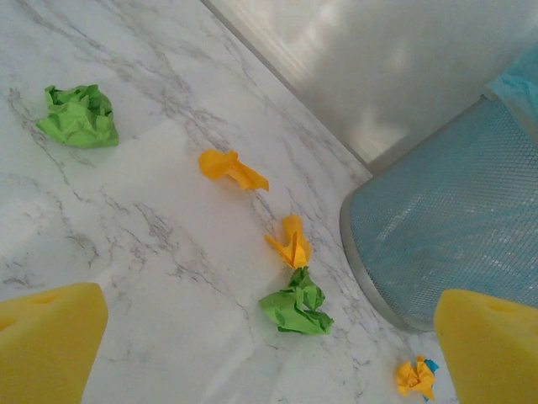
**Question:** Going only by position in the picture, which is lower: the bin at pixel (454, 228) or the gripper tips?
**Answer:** The gripper tips.

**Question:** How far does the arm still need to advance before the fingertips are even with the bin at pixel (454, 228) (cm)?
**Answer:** ~19.0 cm.

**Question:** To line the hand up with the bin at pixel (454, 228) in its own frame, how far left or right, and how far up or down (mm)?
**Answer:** Right by 171 mm and down by 102 mm.

